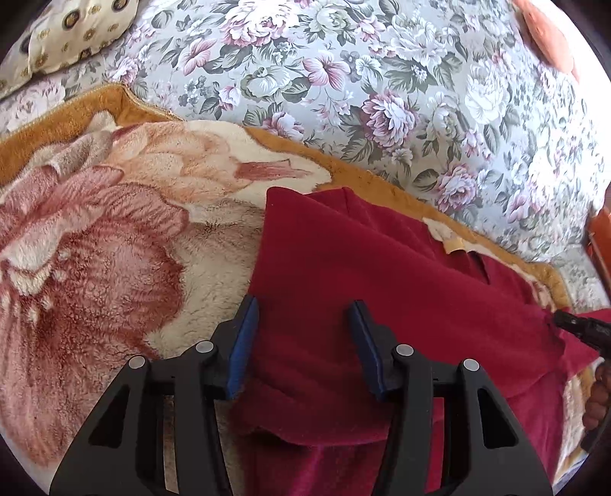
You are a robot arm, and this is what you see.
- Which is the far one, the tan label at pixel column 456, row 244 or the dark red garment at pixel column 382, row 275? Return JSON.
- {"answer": "tan label"}
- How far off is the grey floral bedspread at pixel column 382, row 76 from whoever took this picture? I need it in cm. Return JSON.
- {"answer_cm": 25.1}
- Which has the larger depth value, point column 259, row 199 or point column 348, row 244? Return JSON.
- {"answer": "point column 259, row 199"}
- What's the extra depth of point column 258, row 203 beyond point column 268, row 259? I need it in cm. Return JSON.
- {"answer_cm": 5.1}
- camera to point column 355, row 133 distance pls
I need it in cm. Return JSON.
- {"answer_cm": 28.8}
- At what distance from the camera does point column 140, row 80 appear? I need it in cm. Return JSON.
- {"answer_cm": 24.3}
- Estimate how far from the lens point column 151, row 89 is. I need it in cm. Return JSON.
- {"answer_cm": 25.7}
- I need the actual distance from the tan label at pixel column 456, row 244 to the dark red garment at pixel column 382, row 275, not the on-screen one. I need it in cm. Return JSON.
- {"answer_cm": 15.5}
